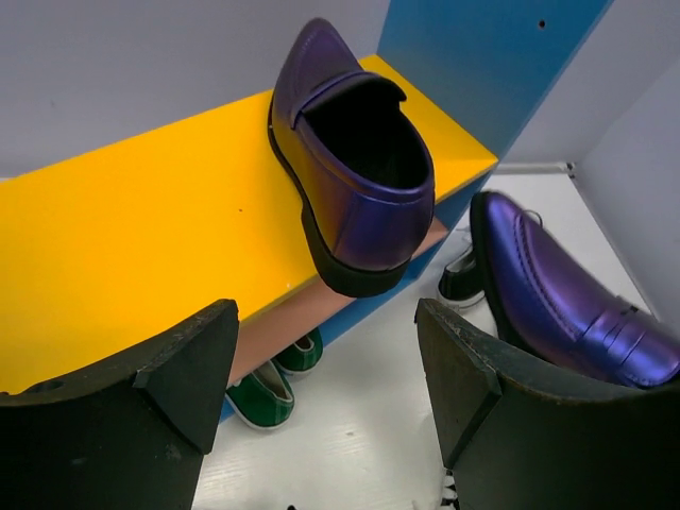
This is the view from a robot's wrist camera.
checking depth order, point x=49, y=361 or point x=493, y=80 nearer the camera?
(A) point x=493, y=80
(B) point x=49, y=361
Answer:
B
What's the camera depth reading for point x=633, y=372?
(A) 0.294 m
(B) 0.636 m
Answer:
A
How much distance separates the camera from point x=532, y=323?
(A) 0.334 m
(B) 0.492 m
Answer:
A
